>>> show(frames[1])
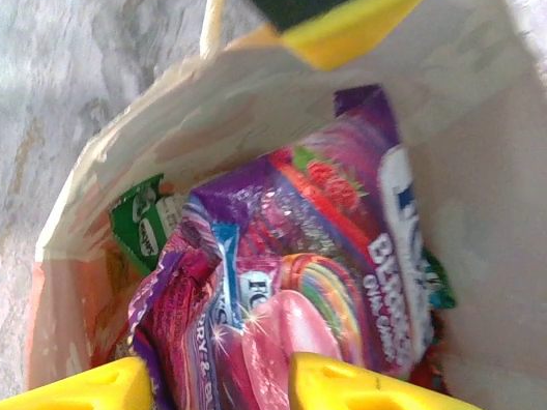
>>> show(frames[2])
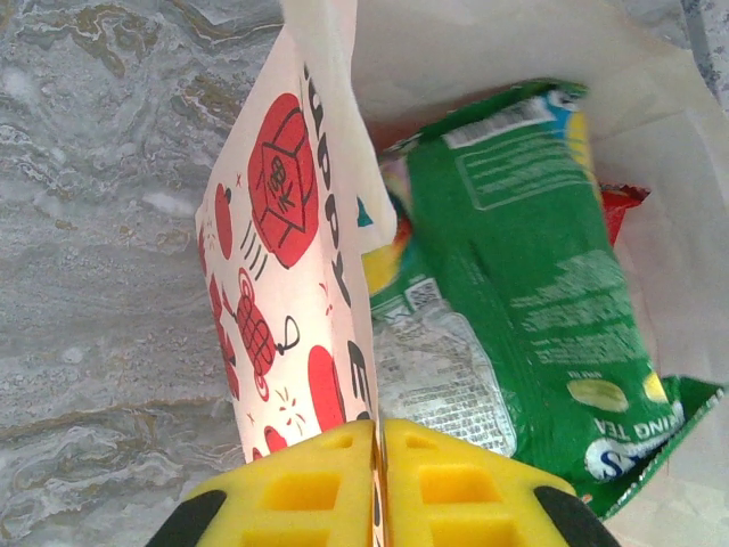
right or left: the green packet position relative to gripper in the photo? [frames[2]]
right
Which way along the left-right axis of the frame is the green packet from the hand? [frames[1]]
left
